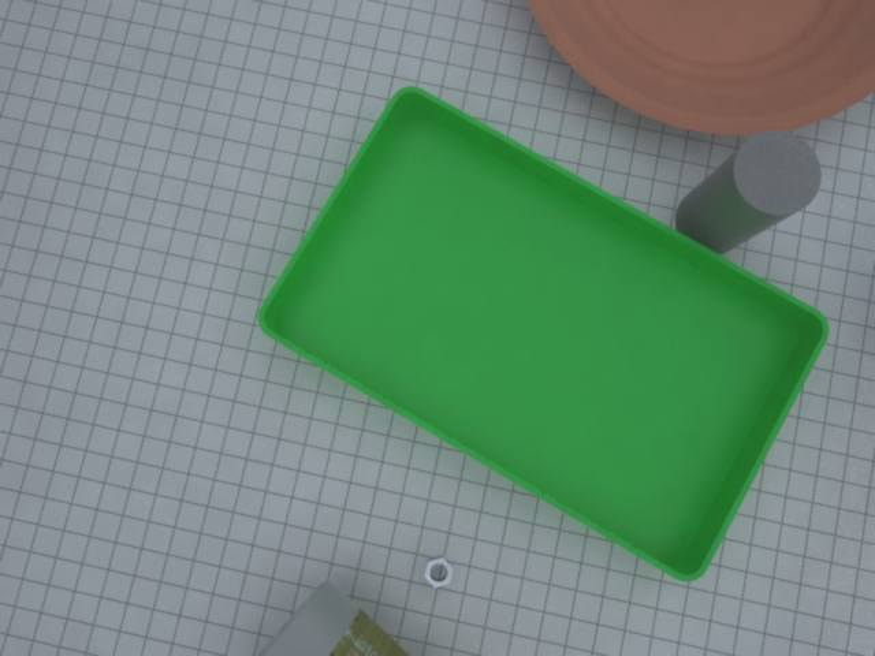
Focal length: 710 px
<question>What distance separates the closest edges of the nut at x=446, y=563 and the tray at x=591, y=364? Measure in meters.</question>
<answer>0.037</answer>
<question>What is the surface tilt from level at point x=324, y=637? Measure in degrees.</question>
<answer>46</answer>
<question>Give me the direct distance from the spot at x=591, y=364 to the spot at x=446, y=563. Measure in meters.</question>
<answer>0.093</answer>
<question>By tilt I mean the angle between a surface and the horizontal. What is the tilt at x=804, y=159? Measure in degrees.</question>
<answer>0</answer>
